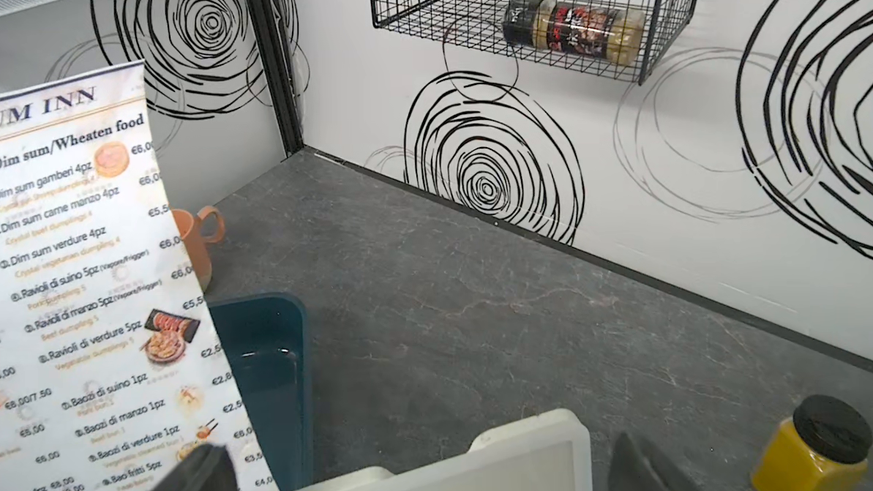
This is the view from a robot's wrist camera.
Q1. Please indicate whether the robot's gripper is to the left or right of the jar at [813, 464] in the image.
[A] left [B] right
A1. A

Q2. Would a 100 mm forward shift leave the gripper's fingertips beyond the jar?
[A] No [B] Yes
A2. A

